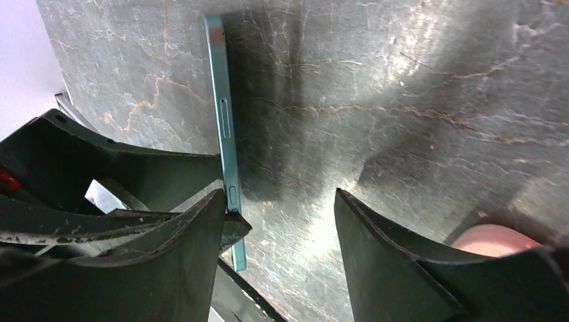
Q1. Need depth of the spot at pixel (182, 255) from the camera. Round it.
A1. The spot at pixel (182, 255) sits about 8 cm away.

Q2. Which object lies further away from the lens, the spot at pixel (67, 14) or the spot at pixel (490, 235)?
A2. The spot at pixel (67, 14) is farther.

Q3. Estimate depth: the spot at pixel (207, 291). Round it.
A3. Roughly 11 cm from the viewpoint.

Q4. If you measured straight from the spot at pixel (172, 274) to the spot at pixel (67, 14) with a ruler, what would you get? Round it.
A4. About 38 cm, straight-line.

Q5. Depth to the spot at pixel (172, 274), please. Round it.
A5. 8 cm, roughly.

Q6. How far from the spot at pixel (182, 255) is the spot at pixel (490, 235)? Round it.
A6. 12 cm

